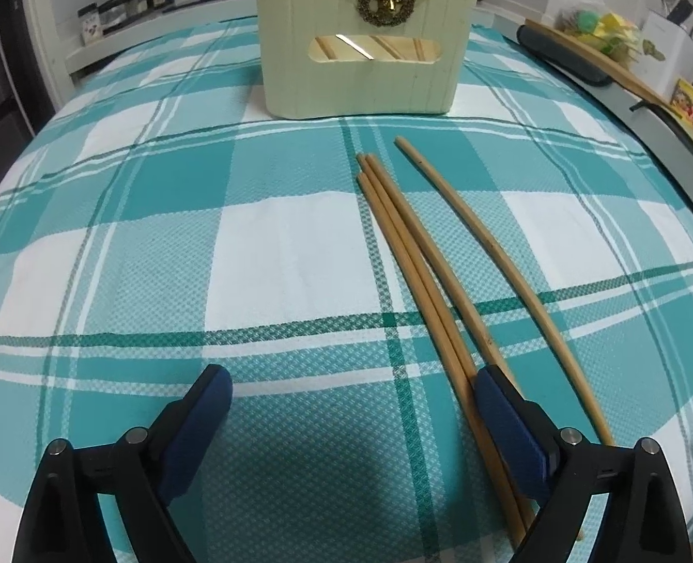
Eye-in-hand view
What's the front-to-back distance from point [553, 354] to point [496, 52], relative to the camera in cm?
27.3 centimetres
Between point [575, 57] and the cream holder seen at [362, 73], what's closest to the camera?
the cream holder seen at [362, 73]
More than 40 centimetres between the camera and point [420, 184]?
no
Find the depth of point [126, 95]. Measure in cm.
27.2 centimetres
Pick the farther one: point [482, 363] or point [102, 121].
point [102, 121]
